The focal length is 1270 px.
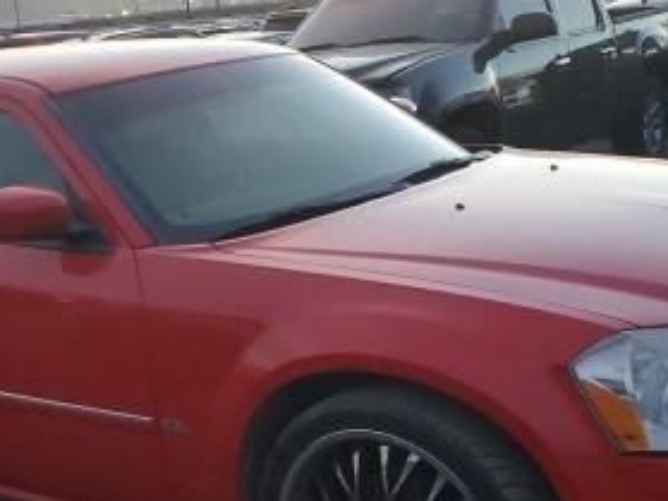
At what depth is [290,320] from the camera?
3094mm

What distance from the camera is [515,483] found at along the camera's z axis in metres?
2.79

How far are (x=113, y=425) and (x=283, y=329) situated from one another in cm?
67

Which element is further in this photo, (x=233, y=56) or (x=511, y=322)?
(x=233, y=56)

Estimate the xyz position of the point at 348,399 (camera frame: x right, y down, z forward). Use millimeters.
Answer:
(34, 350, 2993)

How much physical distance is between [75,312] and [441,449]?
3.81 feet

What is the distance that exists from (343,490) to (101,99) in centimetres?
146

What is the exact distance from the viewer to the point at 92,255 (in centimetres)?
345

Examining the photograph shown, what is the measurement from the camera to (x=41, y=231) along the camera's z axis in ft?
11.0

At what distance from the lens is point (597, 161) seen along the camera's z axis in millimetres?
4231

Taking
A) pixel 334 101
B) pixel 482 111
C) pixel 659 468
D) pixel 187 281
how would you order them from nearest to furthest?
pixel 659 468, pixel 187 281, pixel 334 101, pixel 482 111

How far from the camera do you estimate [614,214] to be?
135 inches

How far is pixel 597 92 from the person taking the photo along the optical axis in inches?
385

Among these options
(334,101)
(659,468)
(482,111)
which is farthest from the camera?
(482,111)

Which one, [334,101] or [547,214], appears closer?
[547,214]

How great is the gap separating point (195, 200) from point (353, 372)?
0.83 m

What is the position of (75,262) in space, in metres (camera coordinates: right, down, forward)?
(-0.71, 0.03, 3.47)

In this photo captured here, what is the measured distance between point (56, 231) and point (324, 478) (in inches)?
39.2

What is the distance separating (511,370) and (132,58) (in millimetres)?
1964

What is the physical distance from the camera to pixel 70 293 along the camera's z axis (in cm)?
347

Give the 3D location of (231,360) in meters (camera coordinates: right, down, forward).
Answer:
(-0.26, 0.28, 3.20)

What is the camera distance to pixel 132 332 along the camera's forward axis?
11.0 ft

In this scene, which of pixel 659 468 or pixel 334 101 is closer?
pixel 659 468
